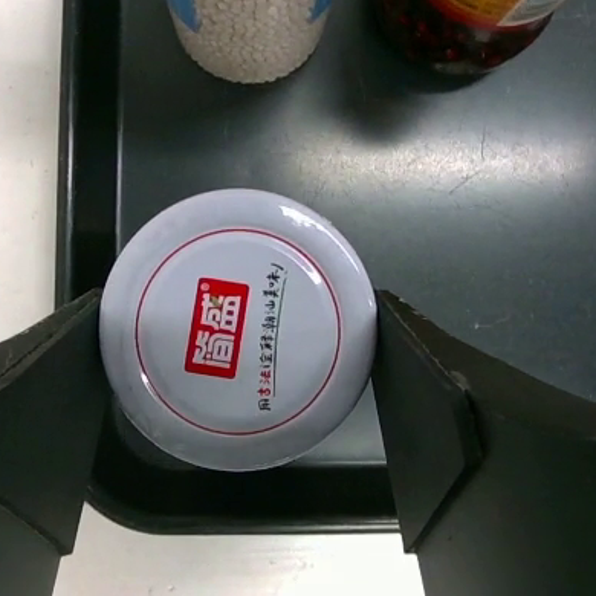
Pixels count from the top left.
Operator: Robot, how far forward along the gripper's axis is the tray near (561, 205) from your fingertips?
Robot: Roughly 7.2 cm
Operator: What's the left-right separation from the fingertips to the tray near (561, 205)?
Robot: Right by 12.1 cm
